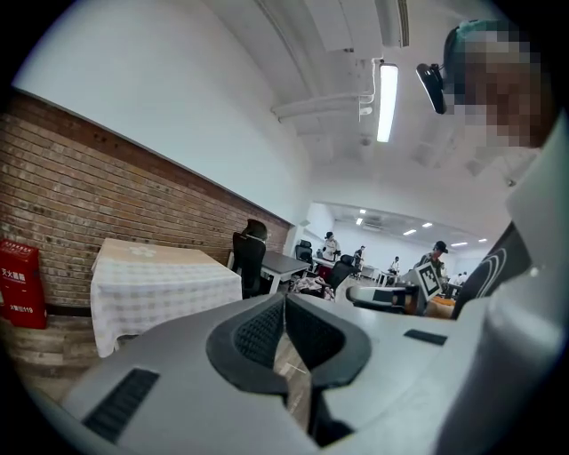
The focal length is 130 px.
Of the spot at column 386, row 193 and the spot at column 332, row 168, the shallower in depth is the spot at column 386, row 193.
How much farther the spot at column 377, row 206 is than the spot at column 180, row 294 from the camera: 6 feet.
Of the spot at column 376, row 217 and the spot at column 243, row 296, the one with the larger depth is the spot at column 376, row 217.
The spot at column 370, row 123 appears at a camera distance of 5 feet.
